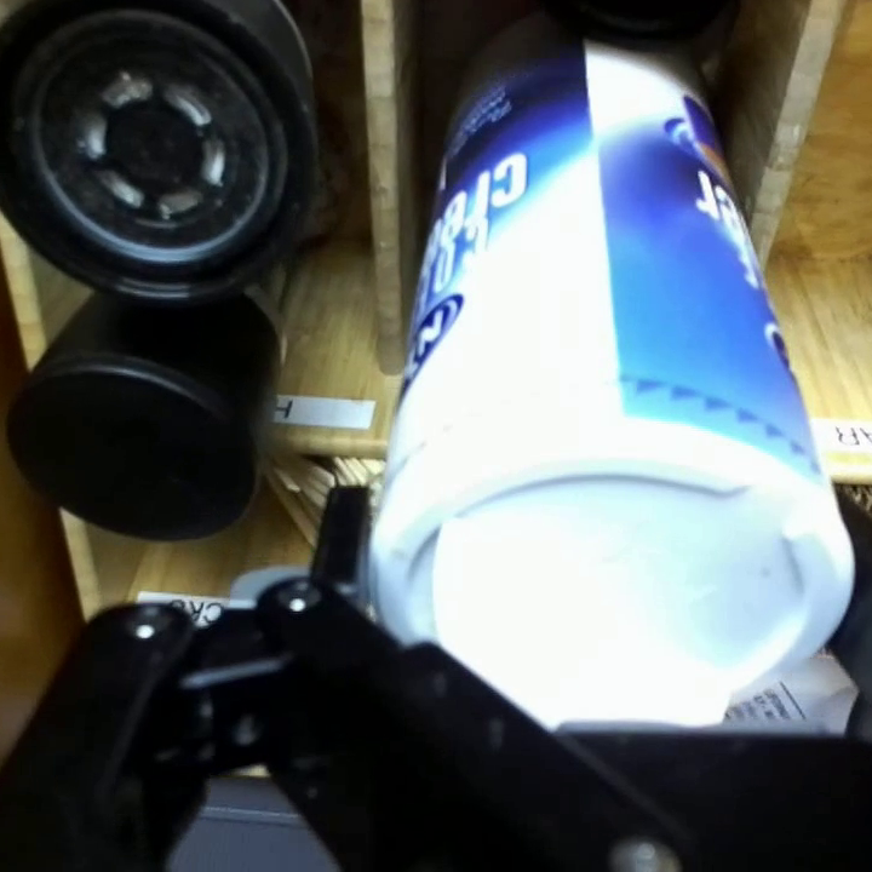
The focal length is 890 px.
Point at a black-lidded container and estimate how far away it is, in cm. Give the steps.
Location: (141, 413)
Edges: (24, 386), (266, 429)
Size in pixels = sqrt((266 - 24)^2 + (429 - 386)^2) = 246 px
Real size ≈ 5.4 cm
Depth = focal length * real size / size in pixels = 890 * 5.4 / 246 = 19.5 cm
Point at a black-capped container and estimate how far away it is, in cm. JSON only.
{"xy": [141, 95], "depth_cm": 15.9}
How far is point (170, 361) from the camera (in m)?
0.195
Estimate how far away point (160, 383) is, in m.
0.192
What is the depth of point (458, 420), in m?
0.138
